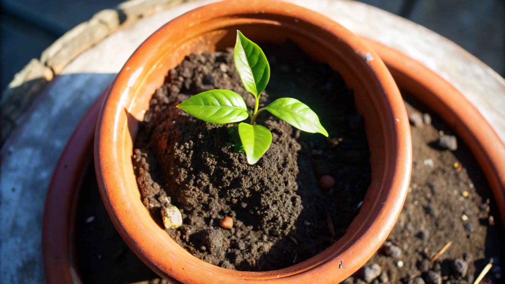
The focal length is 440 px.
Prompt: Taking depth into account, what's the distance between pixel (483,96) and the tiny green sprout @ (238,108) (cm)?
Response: 21.6 centimeters

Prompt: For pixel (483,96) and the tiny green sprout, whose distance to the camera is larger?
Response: pixel (483,96)

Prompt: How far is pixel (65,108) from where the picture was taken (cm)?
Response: 33.2 centimeters

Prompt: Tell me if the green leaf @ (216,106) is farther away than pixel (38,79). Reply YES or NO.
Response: NO

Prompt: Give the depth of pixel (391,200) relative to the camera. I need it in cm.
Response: 24.4 centimeters

